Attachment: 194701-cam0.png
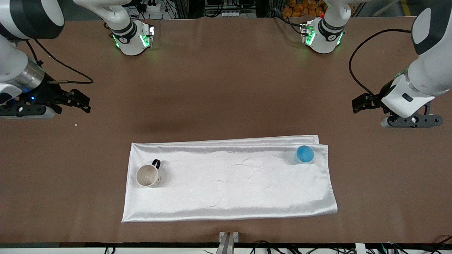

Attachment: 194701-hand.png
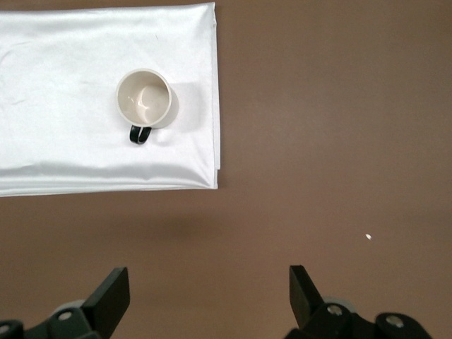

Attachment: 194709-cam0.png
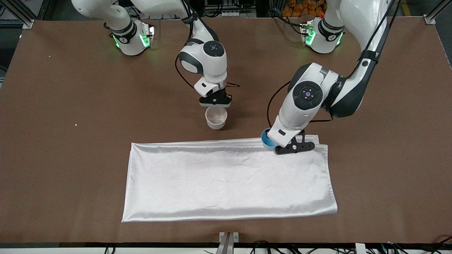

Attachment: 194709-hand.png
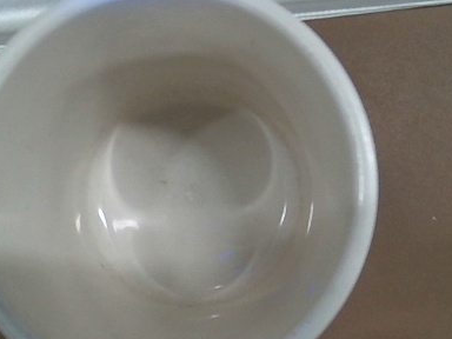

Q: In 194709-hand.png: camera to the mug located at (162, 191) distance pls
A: 19.0 cm
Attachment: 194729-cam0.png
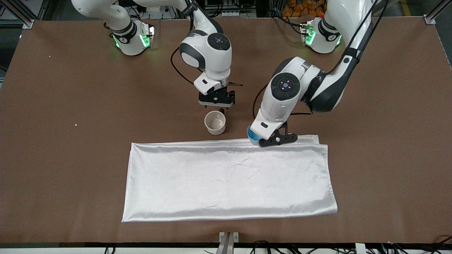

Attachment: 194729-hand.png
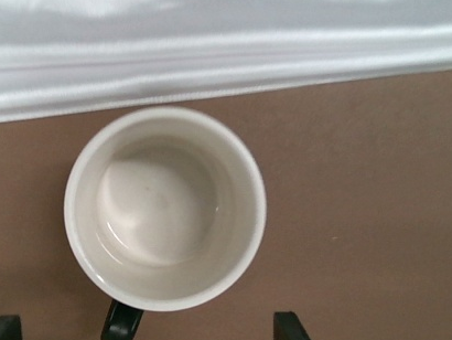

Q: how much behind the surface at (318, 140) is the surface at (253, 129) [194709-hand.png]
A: 5.9 cm
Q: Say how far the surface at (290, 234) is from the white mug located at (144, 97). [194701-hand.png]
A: 39.5 cm
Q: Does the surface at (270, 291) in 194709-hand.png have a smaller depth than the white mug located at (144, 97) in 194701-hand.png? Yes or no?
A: yes
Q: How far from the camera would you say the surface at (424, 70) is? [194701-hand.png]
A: 51.9 cm
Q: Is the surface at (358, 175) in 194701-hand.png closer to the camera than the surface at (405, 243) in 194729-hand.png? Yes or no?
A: no
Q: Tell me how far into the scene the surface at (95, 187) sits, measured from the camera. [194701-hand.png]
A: 54.0 cm
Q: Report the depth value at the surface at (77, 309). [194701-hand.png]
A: 10.8 cm
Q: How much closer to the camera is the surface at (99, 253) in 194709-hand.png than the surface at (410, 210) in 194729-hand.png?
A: 13.5 cm
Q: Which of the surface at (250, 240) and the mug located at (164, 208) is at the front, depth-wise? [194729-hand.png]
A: the surface at (250, 240)
